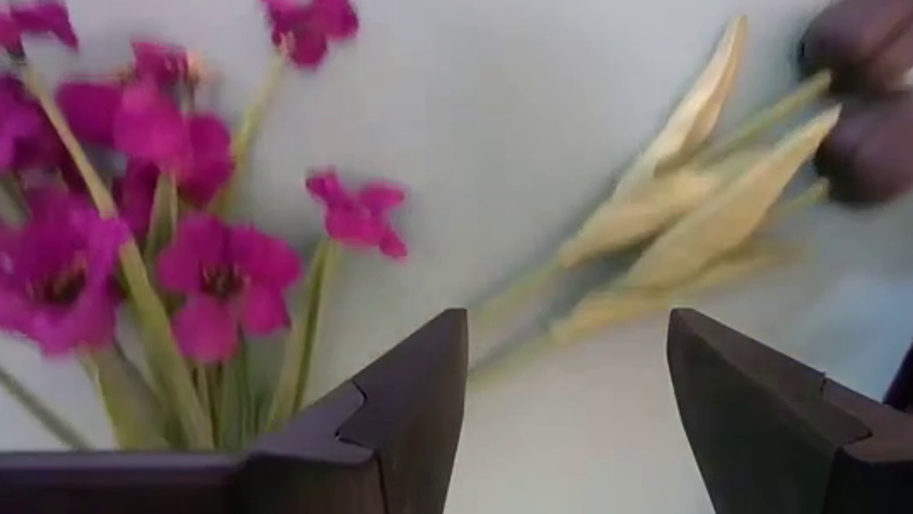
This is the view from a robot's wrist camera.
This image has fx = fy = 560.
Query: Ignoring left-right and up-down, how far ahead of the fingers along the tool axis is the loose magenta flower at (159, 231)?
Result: ~0.046 m.
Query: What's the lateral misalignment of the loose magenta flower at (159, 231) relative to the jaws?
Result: Left 0.112 m.
